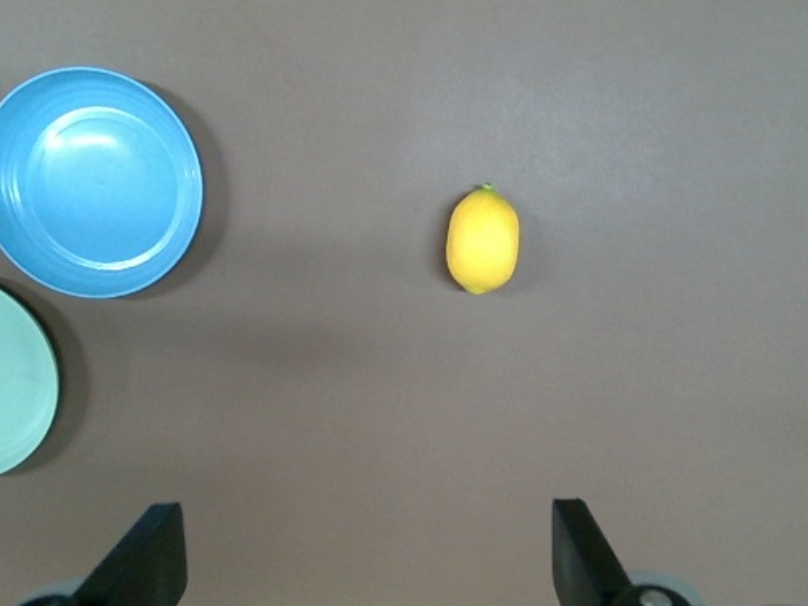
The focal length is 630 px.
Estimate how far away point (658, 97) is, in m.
0.55
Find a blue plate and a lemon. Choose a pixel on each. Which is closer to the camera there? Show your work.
Blue plate: at (89, 173), depth ≈ 55.1 cm
Lemon: at (483, 218), depth ≈ 50.1 cm
Depths: 50.1 < 55.1
Answer: lemon
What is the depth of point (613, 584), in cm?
11.4
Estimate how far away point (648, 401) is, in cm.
58.5
